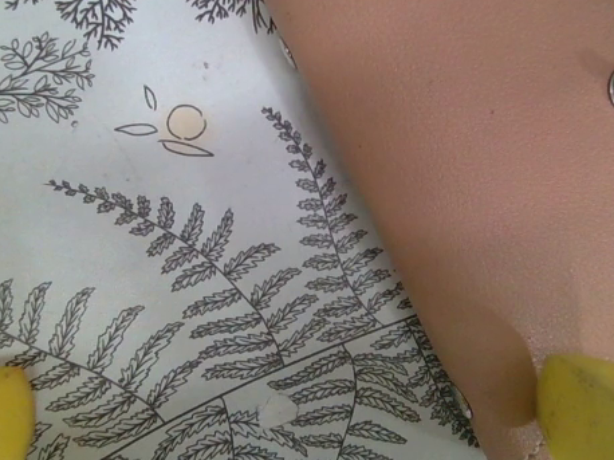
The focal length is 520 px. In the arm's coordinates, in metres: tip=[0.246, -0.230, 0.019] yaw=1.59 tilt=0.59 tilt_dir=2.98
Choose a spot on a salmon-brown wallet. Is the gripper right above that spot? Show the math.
Salmon-brown wallet: at (487, 27)
Where the gripper would land: (279, 379)
Error right in the picture ≈ 0.036 m
Error up in the picture ≈ 0.062 m
Picture right, in the arm's axes = (cos(yaw), sin(yaw)) = (cos(1.59), sin(1.59)) = (-0.019, 1.000)
Picture up, in the arm's axes = (-sin(yaw), cos(yaw)) = (-1.000, -0.019)
Move = error right × picture right + error up × picture up = 0.036 × (-0.019, 1.000) + 0.062 × (-1.000, -0.019) = (-0.063, 0.035) m
Goal = tip + move = (0.246, -0.230) + (-0.063, 0.035) = (0.183, -0.195) m
Length of the move = √((-0.063)² + 0.035²) = 0.072 m
Lined up (within 0.02 m)? 0.072 ≥ 0.02, so no
